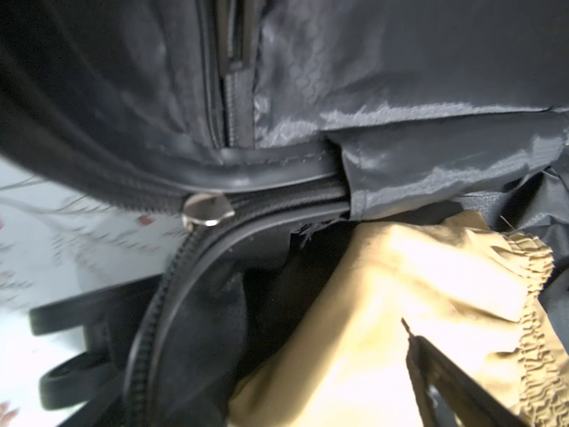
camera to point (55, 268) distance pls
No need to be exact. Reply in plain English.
Estimated at 15 centimeters.
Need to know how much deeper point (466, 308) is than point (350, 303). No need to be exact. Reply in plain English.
By about 3 centimeters.
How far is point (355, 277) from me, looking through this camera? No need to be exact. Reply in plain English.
I'd estimate 12 centimeters.
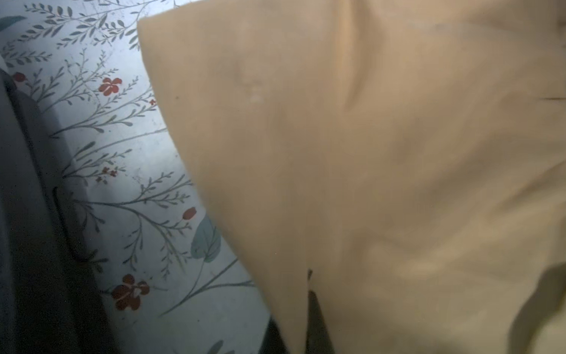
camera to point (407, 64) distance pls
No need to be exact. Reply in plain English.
Estimated at 12 centimeters.
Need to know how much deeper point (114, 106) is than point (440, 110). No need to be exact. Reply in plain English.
By about 6 centimeters.
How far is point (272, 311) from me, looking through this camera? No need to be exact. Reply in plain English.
I'd estimate 9 centimeters.
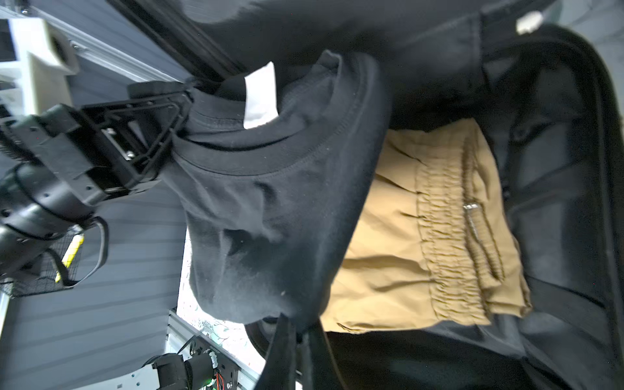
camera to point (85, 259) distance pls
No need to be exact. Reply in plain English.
Estimated at 60 centimeters.
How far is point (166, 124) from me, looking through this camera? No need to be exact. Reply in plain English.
I'd estimate 20 centimeters.
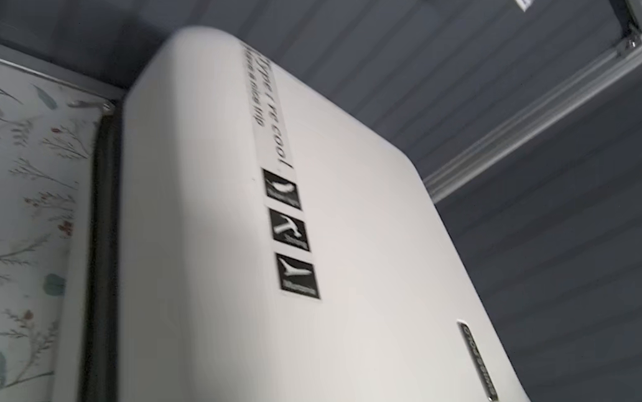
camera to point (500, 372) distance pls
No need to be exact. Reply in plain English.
Estimated at 33 centimeters.
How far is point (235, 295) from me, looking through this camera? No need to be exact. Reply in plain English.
I'd estimate 19 centimeters.
